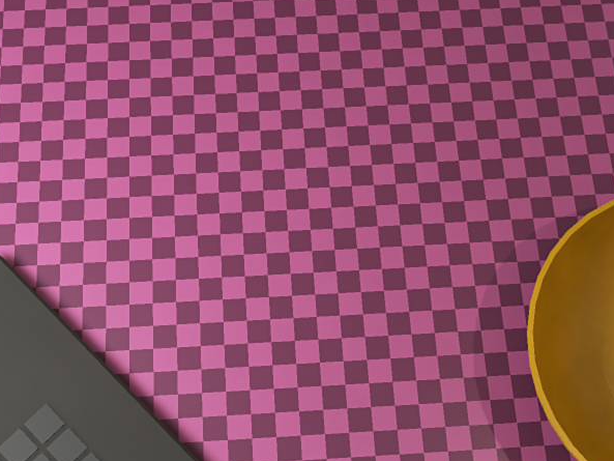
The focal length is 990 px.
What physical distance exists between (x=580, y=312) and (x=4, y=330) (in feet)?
1.10

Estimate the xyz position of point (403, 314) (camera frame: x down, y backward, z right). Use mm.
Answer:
(50, -592, 57)

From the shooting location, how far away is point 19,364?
1.848 ft

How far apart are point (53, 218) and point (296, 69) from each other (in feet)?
0.60

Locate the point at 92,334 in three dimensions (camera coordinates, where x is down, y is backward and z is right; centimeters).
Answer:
(6.1, -58.3, -12.6)

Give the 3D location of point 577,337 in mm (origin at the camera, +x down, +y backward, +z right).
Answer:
(62, -582, 158)

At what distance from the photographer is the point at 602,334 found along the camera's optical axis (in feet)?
1.92

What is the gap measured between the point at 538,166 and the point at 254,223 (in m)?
0.18

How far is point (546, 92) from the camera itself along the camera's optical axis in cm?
64.7

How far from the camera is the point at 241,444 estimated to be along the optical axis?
0.56 meters

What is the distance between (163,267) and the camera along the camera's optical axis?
23.55 inches

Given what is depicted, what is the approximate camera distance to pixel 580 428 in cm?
55.3

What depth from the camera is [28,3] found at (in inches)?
26.01

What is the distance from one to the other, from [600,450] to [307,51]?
1.008ft

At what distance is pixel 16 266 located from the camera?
23.46 inches

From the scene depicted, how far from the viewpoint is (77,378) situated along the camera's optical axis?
0.56 m

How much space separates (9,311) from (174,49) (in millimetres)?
202
